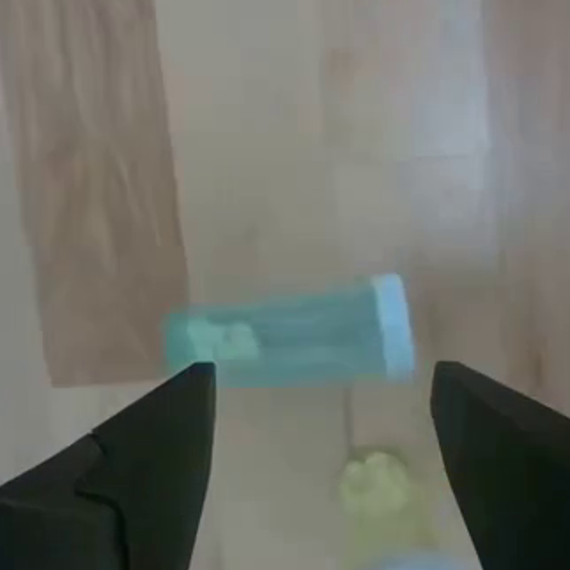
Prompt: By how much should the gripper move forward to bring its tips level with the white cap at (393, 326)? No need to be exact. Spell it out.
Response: fifty-five millimetres

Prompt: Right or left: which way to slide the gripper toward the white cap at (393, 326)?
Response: right

